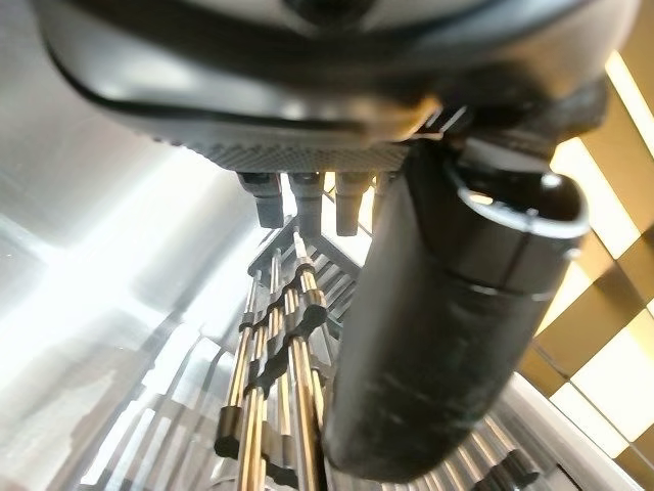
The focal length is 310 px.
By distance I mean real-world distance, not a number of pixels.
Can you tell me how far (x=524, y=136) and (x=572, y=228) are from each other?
0.02 metres

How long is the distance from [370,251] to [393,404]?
0.03 metres

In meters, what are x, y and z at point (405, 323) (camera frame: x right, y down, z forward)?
(0.012, 0.012, 0.059)

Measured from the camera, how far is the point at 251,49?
42 millimetres

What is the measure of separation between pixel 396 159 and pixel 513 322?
0.04 m

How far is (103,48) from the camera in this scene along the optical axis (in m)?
0.04

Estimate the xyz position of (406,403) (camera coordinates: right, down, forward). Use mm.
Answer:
(14, 31, 65)

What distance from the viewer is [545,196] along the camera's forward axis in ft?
0.18

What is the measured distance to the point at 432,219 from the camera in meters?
0.05

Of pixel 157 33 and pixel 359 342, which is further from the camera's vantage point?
pixel 359 342

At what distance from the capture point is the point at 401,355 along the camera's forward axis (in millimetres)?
61

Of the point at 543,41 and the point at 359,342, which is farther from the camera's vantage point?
the point at 359,342

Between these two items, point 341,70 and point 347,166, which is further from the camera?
point 347,166

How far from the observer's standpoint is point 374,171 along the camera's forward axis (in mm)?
86

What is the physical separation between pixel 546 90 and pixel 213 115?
0.05 metres

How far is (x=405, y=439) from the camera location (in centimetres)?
6.9

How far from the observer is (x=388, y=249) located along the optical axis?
0.198ft

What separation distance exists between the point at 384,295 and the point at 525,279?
0.02 meters

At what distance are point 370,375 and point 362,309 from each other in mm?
14

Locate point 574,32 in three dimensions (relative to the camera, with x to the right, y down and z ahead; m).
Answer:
(0.031, -0.030, 0.040)

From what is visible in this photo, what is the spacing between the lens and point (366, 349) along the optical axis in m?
0.07
